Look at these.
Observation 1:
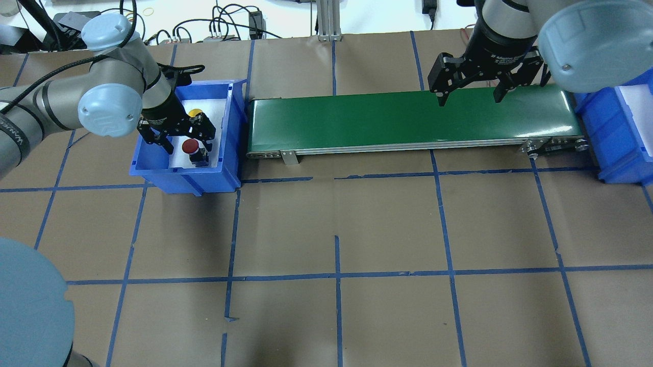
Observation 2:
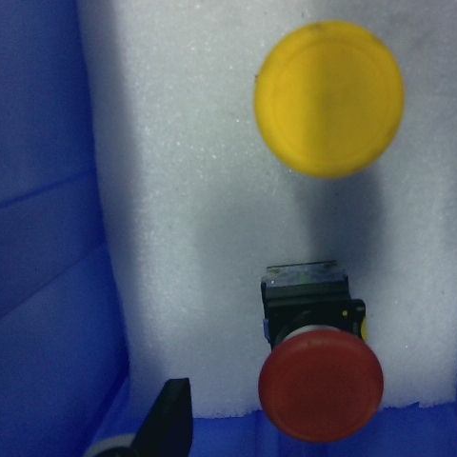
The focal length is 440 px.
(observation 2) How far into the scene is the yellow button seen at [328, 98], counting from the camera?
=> About 4.3 inches.
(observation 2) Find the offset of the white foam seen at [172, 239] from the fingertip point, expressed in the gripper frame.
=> Left: 2.5 inches; up: 1.9 inches; forward: 1.6 inches.
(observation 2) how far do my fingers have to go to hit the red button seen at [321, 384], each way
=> Left: 0.1 inches; up: 0.6 inches; back: 1.1 inches.
